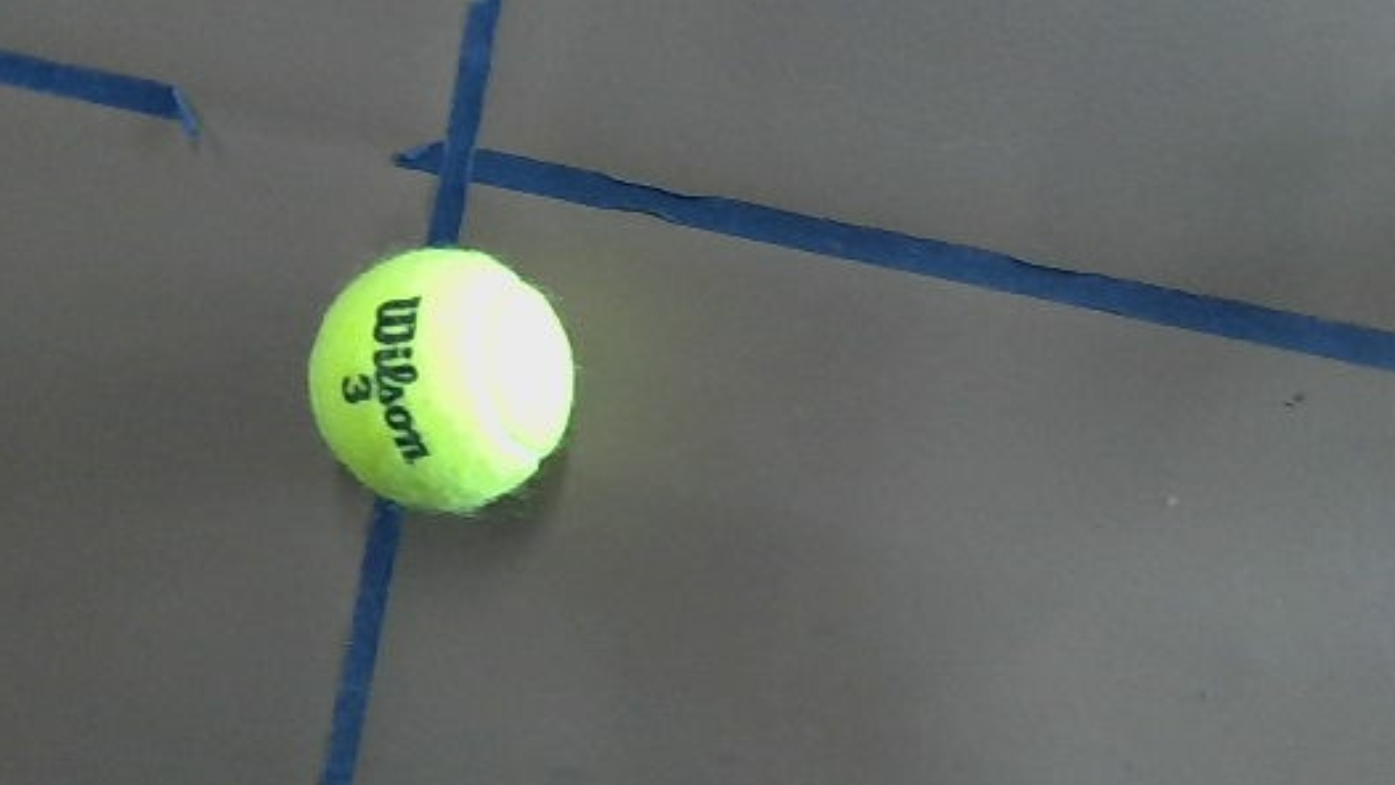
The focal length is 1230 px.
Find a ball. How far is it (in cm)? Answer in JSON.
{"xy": [438, 369], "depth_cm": 30.0}
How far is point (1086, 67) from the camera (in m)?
0.33
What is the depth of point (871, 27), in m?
0.34
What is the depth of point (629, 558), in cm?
35.8
